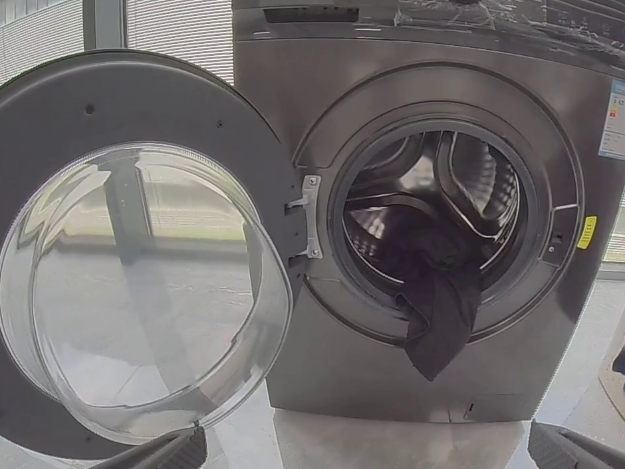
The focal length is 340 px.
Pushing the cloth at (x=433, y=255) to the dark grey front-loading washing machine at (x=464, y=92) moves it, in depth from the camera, closer
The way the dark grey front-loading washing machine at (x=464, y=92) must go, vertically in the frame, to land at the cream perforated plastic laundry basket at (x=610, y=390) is down.
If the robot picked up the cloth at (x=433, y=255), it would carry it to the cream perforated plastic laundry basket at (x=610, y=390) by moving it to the right in the frame.
